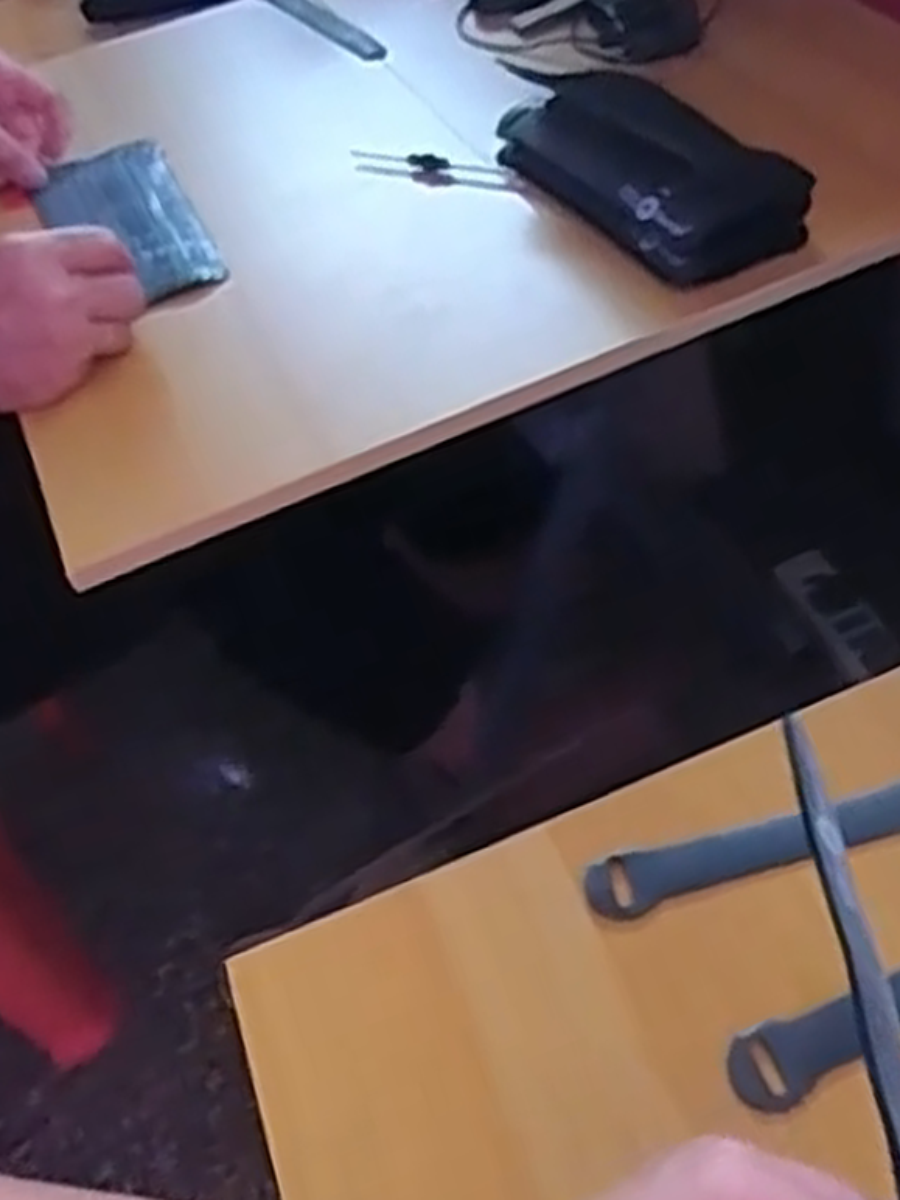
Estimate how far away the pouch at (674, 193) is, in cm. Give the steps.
Opposite edges: (519, 104), (784, 254)
Real span ≈ 16.7 cm
Span in pixels = sqrt((784 - 519)^2 + (254 - 104)^2) = 305 px
Focal length ≈ 1250 px
Depth = focal length * real span / span in pixels = 1250 * 16.7 / 305 = 68.4 cm
